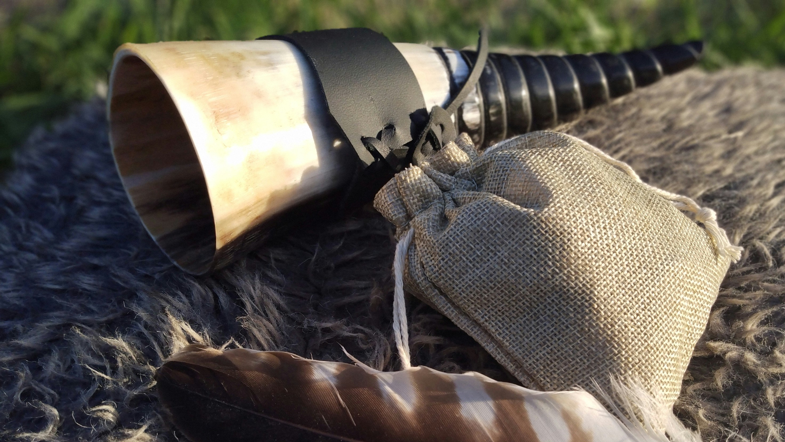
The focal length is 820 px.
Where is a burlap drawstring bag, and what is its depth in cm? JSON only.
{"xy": [557, 262], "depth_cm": 22.8}
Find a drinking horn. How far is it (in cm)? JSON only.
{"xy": [321, 124], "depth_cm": 25.6}
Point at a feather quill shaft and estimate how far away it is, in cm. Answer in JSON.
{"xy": [443, 439], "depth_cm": 21.4}
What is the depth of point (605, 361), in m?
0.227
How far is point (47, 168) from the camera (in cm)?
33.8
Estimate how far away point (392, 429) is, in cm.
21.4
